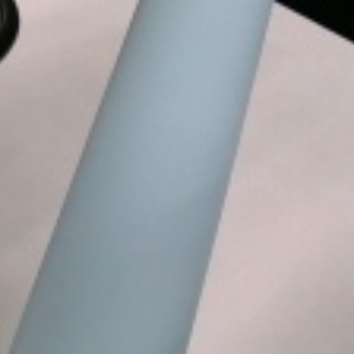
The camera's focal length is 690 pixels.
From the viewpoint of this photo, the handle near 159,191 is 0.108 metres away.
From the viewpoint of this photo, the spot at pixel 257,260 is 0.293 metres away.
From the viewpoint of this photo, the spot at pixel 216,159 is 0.113 metres away.
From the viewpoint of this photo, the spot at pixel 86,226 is 0.108 metres away.
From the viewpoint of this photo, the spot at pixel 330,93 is 0.430 metres away.
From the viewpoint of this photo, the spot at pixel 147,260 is 0.107 metres away.
